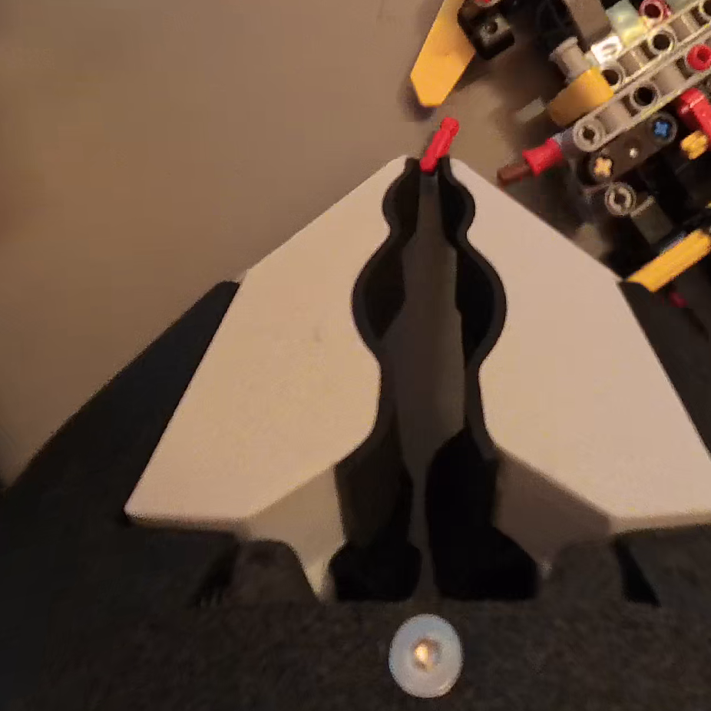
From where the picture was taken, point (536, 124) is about 0.149 m away.
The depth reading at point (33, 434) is 0.162 m.
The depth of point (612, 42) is 0.123 m.
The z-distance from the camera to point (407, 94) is 0.148 m.
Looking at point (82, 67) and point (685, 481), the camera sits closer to point (685, 481).
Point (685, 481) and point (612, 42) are 0.104 m apart.
